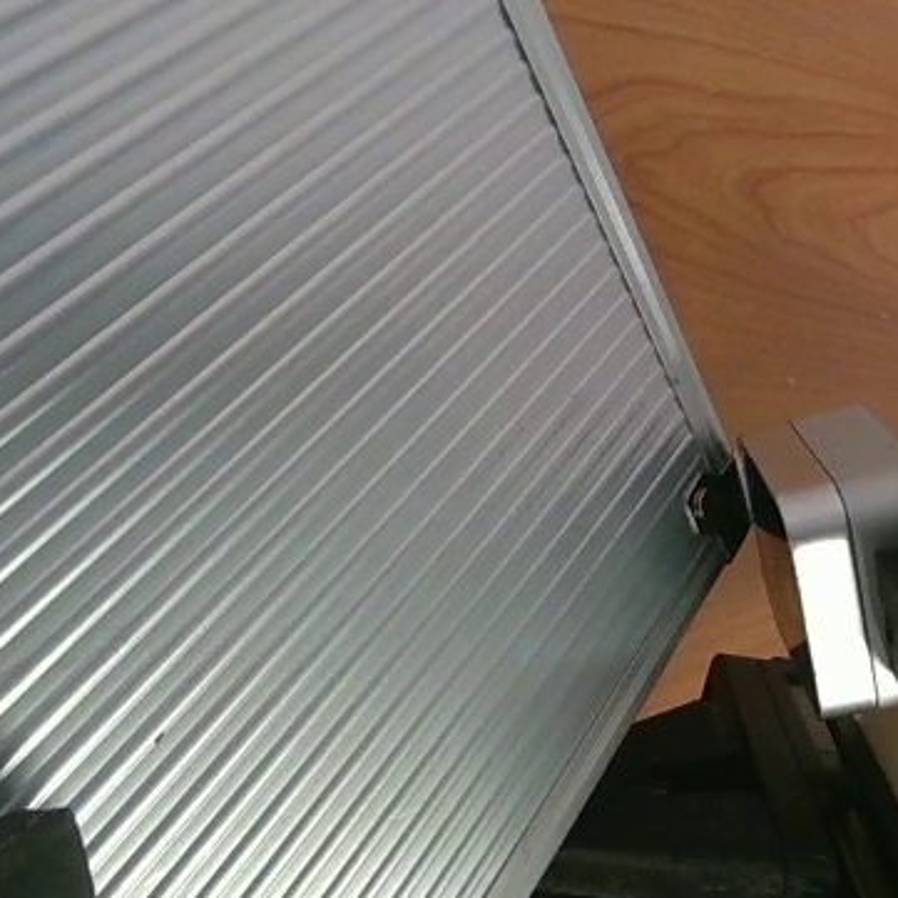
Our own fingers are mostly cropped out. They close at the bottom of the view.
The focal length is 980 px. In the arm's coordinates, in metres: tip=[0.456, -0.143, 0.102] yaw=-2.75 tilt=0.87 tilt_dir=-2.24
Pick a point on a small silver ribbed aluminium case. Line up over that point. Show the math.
Small silver ribbed aluminium case: at (217, 431)
Where the gripper would land: (307, 793)
Offset right in the picture ≈ -0.011 m
Offset up in the picture ≈ 0.044 m
Picture right, in the arm's axes = (cos(yaw), sin(yaw)) = (cos(-2.75), sin(-2.75)) = (-0.924, -0.382)
Picture up, in the arm's axes = (-sin(yaw), cos(yaw)) = (0.382, -0.924)
Move = offset right * picture right + offset up * picture up = -0.011 * (-0.924, -0.382) + 0.044 * (0.382, -0.924) = (0.027, -0.036) m
Target = tip + move = (0.456, -0.143) + (0.027, -0.036) = (0.483, -0.179) m
Length of the move = sqrt(0.027^2 + (-0.036)^2) = 0.045 m
Lined up before moving (within 0.02 m)? 0.045 >= 0.02, so no
